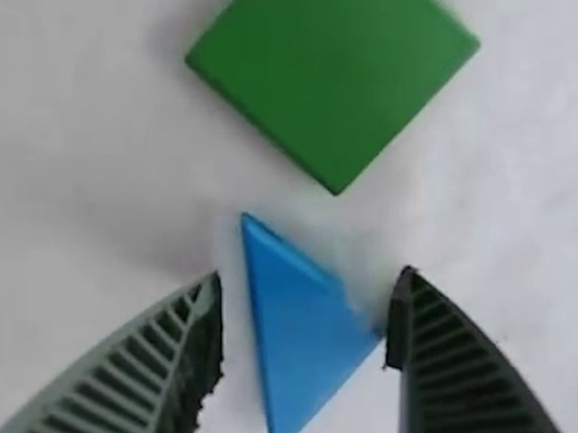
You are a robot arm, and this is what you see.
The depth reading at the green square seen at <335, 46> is 106 millimetres.
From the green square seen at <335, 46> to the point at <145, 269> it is 53 millimetres.
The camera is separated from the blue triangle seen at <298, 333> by 127 millimetres.
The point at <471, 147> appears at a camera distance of 122 millimetres.
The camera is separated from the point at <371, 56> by 107 millimetres.
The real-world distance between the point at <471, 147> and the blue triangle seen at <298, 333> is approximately 47 millimetres.
